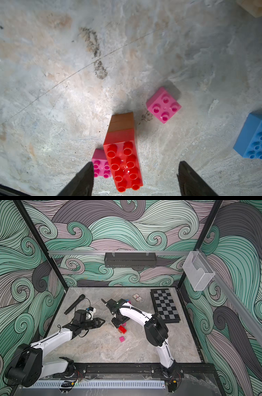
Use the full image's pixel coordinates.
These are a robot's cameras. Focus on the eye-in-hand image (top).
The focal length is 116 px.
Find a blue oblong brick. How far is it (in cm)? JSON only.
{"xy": [258, 136], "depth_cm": 16.5}
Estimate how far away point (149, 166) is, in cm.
20.6
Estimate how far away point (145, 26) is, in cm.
13.0
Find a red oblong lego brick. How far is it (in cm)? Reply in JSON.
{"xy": [123, 160], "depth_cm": 12.2}
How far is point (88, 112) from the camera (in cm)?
16.4
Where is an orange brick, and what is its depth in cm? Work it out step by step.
Pixel: (121, 121)
Edge pixels: (109, 123), (133, 120)
Size in pixels = √((133 − 109)² + (123 − 120)²) = 24 px
Actual size ≈ 3.1 cm
Distance from the camera = focal length × actual size / size in pixels = 116 × 3.1 / 24 = 15.0 cm
